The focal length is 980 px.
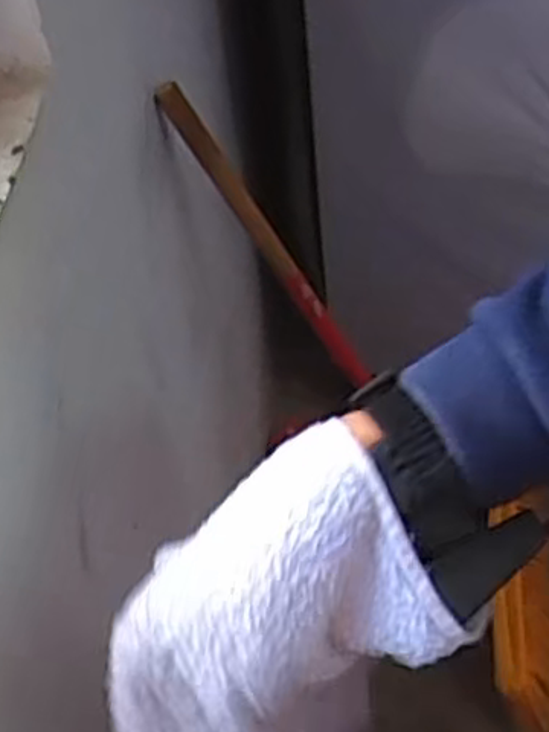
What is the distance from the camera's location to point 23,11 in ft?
1.718

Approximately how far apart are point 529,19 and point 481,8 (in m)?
0.050

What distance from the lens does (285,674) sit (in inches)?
14.77

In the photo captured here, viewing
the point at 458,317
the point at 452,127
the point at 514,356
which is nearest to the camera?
the point at 514,356

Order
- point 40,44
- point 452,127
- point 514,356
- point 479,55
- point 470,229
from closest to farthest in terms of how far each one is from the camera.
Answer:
point 514,356 < point 40,44 < point 479,55 < point 452,127 < point 470,229

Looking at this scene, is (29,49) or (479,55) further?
(479,55)

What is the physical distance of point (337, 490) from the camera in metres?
0.372

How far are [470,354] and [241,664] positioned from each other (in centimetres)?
14.6

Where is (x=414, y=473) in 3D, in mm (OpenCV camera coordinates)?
(53, 41, 376)

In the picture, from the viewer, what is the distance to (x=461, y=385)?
1.271ft

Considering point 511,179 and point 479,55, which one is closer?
point 479,55

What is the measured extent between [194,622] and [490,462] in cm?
12.8

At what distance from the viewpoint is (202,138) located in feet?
2.763

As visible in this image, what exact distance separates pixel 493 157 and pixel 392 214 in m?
0.229

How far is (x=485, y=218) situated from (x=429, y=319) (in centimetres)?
24.0

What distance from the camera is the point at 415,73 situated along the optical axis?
1.100m

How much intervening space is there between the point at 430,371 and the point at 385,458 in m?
0.045

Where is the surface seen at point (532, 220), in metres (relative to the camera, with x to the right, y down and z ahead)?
(0.314, -0.177, 1.171)

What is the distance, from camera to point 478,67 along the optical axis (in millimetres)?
1029

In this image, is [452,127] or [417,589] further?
[452,127]

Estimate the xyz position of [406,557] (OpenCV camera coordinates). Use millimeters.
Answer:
(50, 72, 377)

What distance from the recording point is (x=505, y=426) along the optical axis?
1.236 ft

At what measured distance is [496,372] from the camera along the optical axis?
37.8 centimetres
